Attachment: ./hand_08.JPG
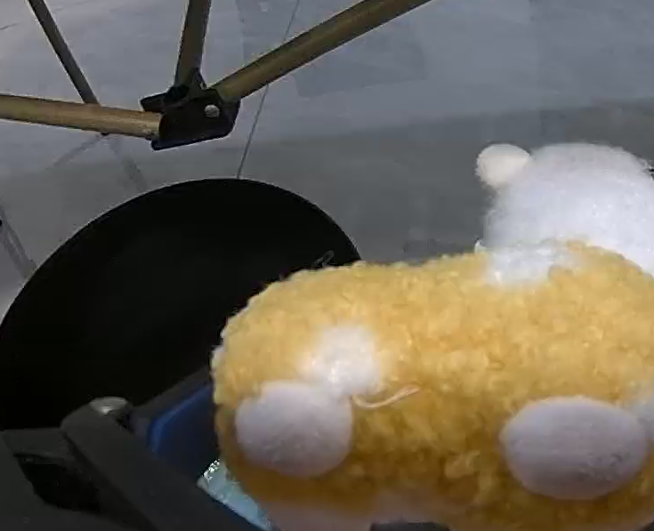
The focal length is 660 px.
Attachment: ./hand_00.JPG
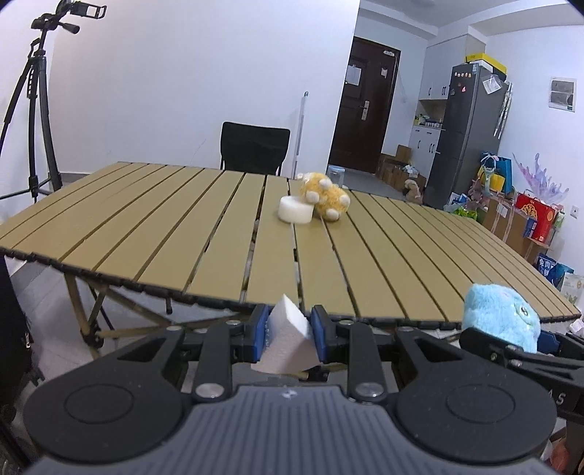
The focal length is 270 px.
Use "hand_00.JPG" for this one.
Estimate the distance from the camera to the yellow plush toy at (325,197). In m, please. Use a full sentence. From where the picture was taken, the yellow plush toy at (325,197) is about 0.463 m away.
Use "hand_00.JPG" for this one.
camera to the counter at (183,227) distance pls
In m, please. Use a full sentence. The counter at (183,227) lies at roughly 0.382 m from the camera.
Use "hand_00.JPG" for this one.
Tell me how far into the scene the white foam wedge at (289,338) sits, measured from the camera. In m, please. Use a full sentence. The camera sees the white foam wedge at (289,338) at a depth of 0.123 m.
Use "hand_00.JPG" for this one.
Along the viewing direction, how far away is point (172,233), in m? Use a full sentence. Relative to the camera, point (172,233) sits at a depth of 0.358 m.
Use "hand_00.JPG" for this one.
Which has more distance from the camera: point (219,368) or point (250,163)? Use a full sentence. Of point (250,163) and point (219,368), the camera is farther from point (250,163).
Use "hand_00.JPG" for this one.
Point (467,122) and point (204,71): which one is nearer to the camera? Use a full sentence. Depth-wise, of point (467,122) and point (204,71), the nearer is point (204,71).
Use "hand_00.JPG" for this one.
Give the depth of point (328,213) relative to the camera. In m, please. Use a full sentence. Point (328,213) appears at a camera distance of 0.474 m.
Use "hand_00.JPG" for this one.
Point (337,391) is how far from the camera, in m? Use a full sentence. Measured from the camera, point (337,391) is 0.059 m away.
